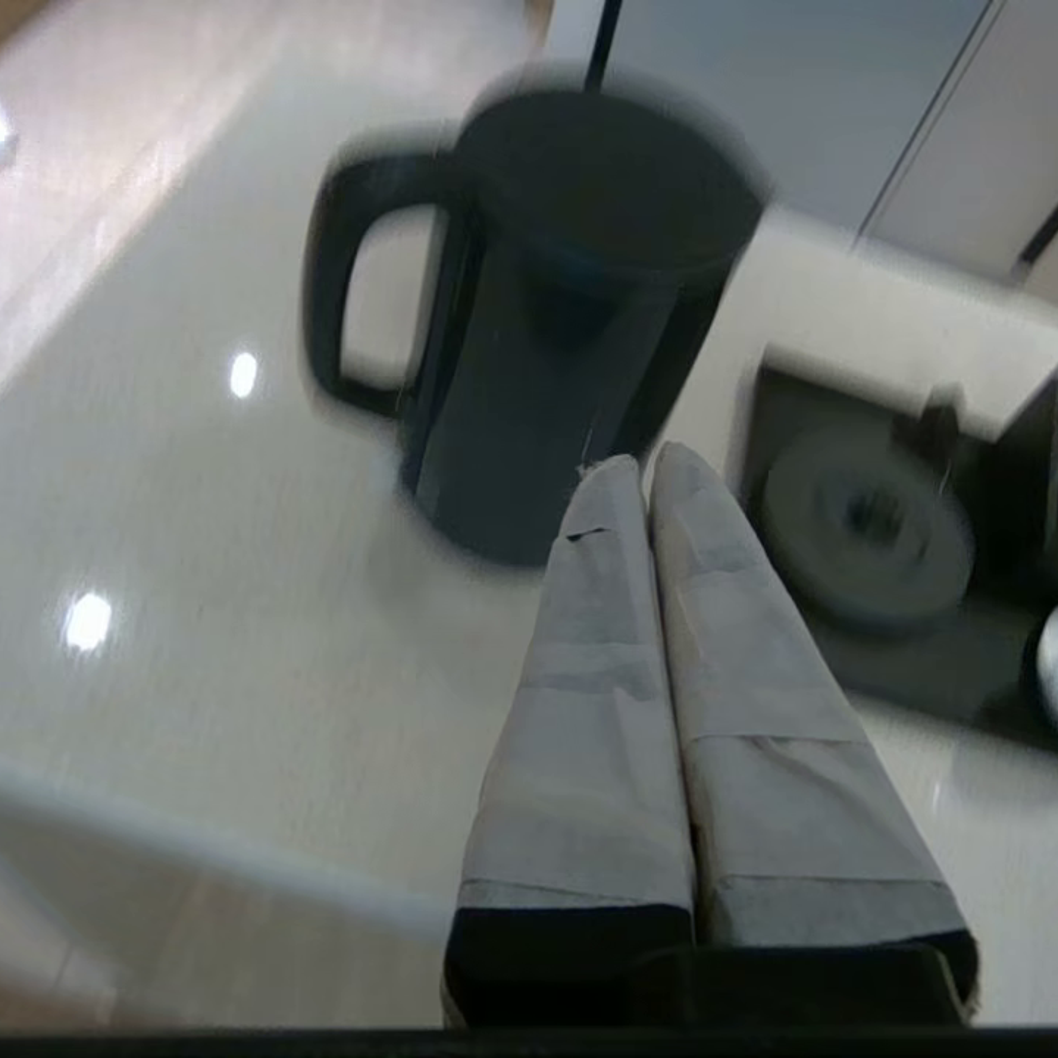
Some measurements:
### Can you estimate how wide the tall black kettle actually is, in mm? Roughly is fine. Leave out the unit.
176

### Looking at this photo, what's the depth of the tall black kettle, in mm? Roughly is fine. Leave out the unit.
386

